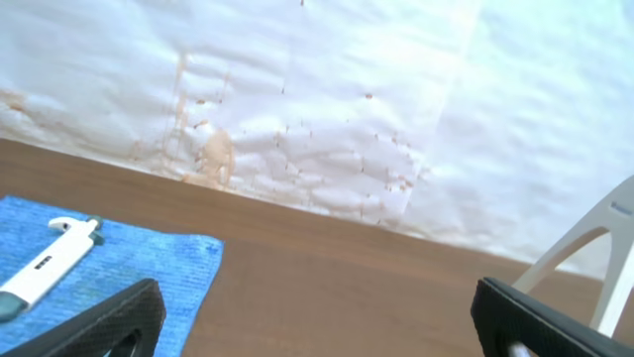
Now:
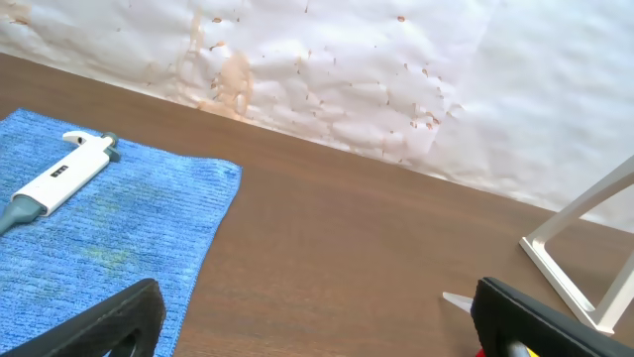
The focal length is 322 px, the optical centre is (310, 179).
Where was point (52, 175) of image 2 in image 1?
[36, 267]
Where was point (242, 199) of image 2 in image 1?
[223, 276]
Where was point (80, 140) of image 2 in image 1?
[66, 226]
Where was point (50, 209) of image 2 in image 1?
[30, 304]
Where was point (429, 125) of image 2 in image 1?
[402, 188]
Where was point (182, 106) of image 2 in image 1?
[167, 179]
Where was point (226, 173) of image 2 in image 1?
[208, 249]
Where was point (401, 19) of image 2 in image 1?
[369, 97]
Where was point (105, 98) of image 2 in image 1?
[92, 177]
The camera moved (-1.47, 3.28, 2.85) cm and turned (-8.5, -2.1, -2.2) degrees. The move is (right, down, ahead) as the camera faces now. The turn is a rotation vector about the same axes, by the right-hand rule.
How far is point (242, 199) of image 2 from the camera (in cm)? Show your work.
Same point in image 1: (223, 276)
Lens distortion: small
Corrected for the turn = (223, 276) rotated by (8.5, 2.1, 2.2) degrees = (235, 222)
Parallax in y = 222 - 199 = 23 px
Pixels from centre = 222 - 179 = 43 px
Depth = (focal length * move down - pixels from centre * move ahead) / parallax = (322 * 3.28 - 43 * 2.85) / 23 = (1056.16 - 122.55) / 23 = 933.61 / 23 = 40.6 cm
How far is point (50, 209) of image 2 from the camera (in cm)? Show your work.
Same point in image 1: (30, 304)
Lens distortion: small
Corrected for the turn = (30, 304) rotated by (8.5, 2.1, 2.2) degrees = (58, 239)
Parallax in y = 239 - 209 = 30 px
Pixels from centre = 239 - 179 = 60 px
Depth = (focal length * move down - pixels from centre * move ahead) / parallax = (322 * 3.28 - 60 * 2.85) / 30 = (1056.16 - 171) / 30 = 885.16 / 30 = 29.5 cm
